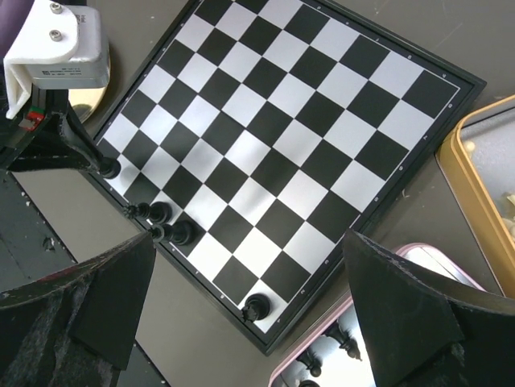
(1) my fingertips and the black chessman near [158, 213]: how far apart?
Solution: 199 mm
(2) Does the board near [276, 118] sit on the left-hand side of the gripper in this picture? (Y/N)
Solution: N
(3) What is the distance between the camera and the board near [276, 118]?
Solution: 320 mm
